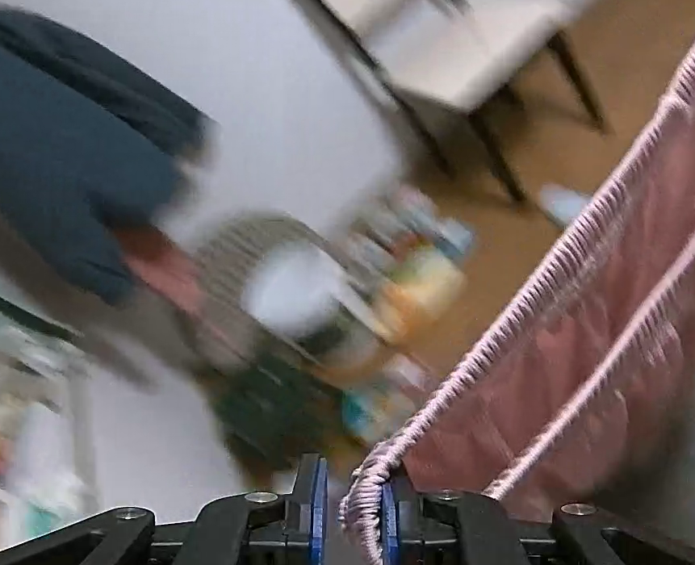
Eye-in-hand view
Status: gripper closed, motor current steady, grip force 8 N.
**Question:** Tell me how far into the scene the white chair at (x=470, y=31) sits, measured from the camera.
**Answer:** 1.49 m

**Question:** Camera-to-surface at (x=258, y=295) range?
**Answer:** 1.59 m

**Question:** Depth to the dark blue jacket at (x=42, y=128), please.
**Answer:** 1.03 m

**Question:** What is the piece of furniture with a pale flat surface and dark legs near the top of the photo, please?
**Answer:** A chair.

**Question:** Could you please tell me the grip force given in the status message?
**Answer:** The reported grip force is 8 N.

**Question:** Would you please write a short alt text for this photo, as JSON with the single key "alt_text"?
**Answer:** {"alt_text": "A gripper holds the corded edge of pink fabric in a blurry, tilted room with a chair, hanging dark clothes and clutter on the floor."}

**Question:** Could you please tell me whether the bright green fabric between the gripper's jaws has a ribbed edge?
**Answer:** Yes, but the fabric is pink, not green.

